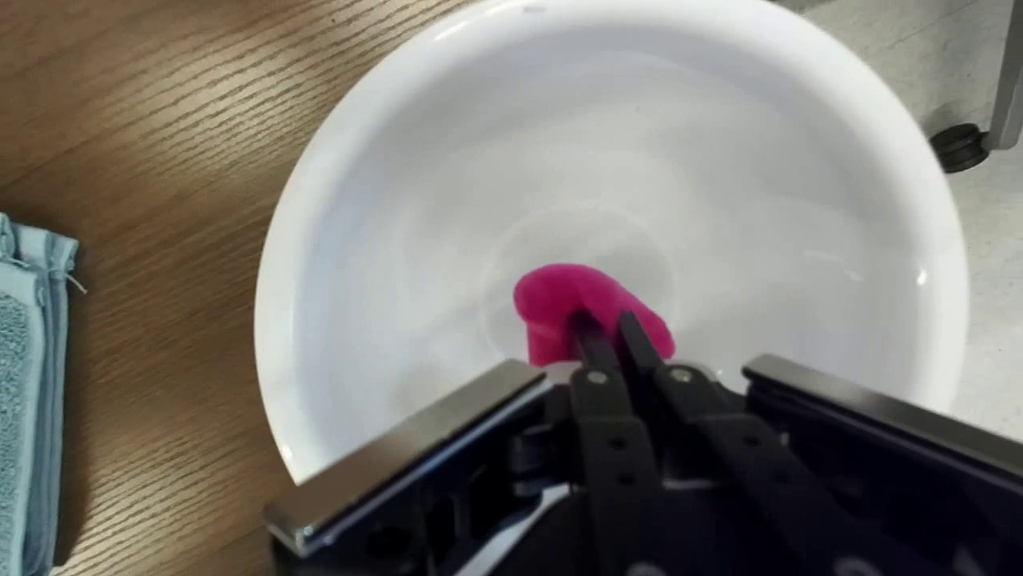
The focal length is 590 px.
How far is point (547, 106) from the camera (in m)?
0.192
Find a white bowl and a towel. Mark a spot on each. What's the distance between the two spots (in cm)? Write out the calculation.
White bowl: at (662, 141), depth ~ 20.3 cm
Towel: at (37, 250), depth ~ 23.0 cm
Offset in the image plane ~ 24.1 cm
Depth offset = 23.0 - 20.3 = 2.7 cm
Total distance = sqrt(offset in the image plane**2 + depth offset**2) = sqrt(24.1**2 + 2.7**2) = 24.3 cm
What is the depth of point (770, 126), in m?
0.174
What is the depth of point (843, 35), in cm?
82.2
